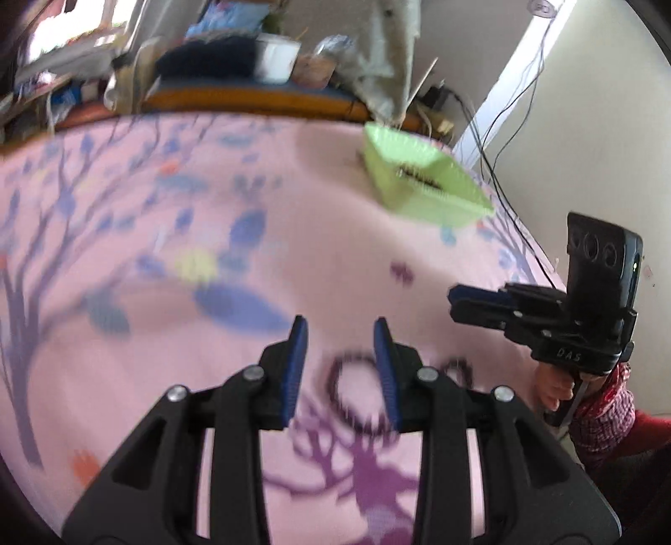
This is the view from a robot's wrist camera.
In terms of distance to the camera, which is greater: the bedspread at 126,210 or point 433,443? I think the bedspread at 126,210.
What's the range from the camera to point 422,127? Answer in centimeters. 54.2 centimeters or so.
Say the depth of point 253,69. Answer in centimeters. Looks like 34.0 centimeters.
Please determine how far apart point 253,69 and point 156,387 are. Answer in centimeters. Roughly 47.7 centimeters in a straight line.
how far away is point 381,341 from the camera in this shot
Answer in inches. Maybe 3.9 inches.
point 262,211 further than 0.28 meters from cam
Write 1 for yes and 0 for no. 0
